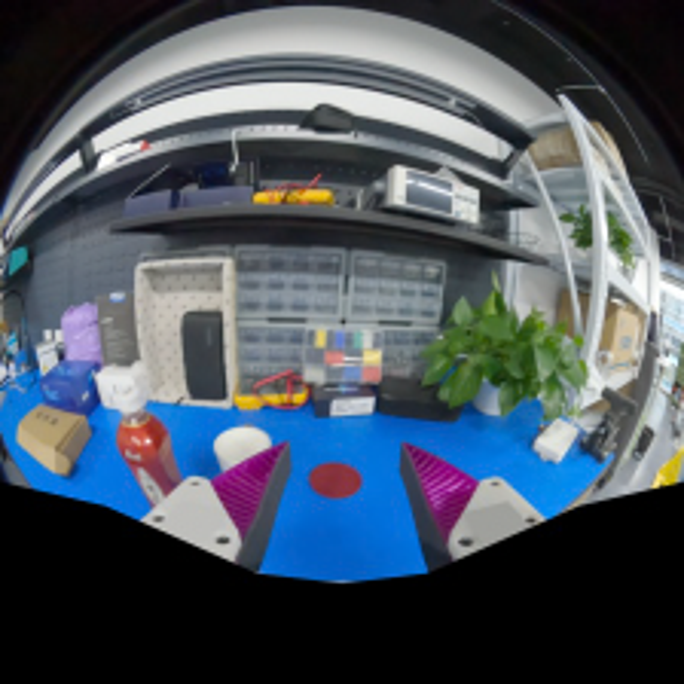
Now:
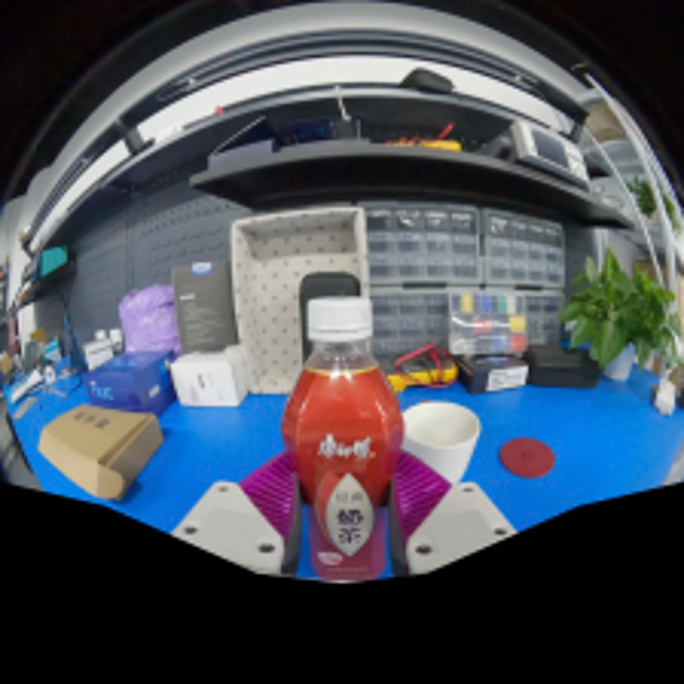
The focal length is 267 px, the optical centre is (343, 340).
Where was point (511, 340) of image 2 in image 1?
[364, 372]
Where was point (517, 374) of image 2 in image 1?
[363, 403]
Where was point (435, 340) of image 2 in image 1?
[295, 366]
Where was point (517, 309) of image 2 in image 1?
[373, 345]
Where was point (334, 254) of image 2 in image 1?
[211, 293]
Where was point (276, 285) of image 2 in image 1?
[169, 314]
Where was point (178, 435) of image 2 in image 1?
[101, 431]
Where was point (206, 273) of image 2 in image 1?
[120, 301]
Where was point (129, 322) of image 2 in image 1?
[68, 334]
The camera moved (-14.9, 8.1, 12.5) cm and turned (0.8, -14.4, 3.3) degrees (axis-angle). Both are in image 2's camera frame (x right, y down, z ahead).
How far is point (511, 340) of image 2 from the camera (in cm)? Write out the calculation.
Match in image 1: (364, 372)
Lens distortion: too large to triangulate
Estimated depth ≈ 50.0 cm
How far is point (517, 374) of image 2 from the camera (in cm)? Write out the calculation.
Match in image 1: (363, 403)
Lens distortion: too large to triangulate
Estimated depth ≈ 45.2 cm
